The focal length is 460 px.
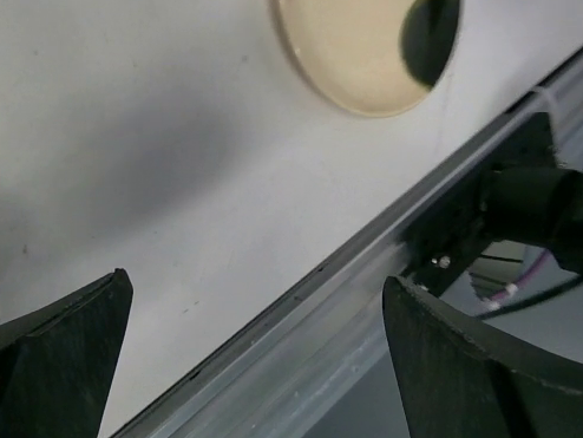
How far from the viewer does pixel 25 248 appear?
20.3 centimetres

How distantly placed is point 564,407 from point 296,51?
0.239m

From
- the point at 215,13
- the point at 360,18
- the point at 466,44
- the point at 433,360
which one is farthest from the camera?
the point at 466,44

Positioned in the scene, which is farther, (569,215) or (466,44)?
(466,44)

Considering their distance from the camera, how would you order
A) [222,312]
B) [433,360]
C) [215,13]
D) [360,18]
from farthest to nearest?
[360,18]
[222,312]
[215,13]
[433,360]

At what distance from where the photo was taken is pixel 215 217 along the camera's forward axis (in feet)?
0.838

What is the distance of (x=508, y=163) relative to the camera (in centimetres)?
38.9

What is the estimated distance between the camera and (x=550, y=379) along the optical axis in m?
0.068

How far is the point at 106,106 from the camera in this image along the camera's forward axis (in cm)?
21.3

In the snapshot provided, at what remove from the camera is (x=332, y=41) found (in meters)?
0.281

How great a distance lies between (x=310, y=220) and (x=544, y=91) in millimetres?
282

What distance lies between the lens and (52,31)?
0.641 feet

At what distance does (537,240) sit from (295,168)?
7.97 inches

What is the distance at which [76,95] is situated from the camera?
8.07 inches

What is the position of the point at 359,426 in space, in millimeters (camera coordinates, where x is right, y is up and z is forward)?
(53, -163, 359)

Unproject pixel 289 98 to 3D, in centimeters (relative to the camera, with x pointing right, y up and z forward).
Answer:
(-0.1, 7.0, 27.1)

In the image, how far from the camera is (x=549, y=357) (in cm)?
8.4

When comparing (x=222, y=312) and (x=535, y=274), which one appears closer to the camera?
(x=222, y=312)

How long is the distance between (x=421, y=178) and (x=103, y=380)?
28.3cm

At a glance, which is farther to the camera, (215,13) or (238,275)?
(238,275)

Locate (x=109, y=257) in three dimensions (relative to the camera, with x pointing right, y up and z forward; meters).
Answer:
(-0.090, -0.019, 0.225)

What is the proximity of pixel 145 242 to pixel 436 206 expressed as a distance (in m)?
0.223

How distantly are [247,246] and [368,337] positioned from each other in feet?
0.439
